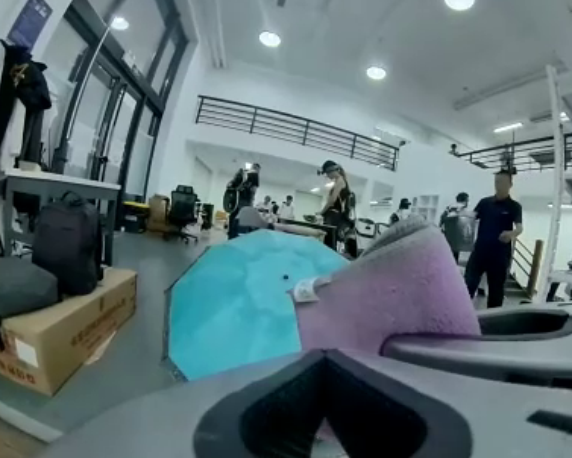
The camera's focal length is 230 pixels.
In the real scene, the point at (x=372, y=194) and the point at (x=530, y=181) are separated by 4.33 m, point to point.
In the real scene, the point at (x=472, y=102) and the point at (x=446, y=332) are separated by 8.57 m, point to point.
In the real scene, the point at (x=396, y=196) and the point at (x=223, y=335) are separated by 6.46 m, point to point.
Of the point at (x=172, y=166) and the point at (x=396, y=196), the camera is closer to the point at (x=172, y=166).
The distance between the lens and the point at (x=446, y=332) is 0.08 m.
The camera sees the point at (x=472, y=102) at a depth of 5.20 m.
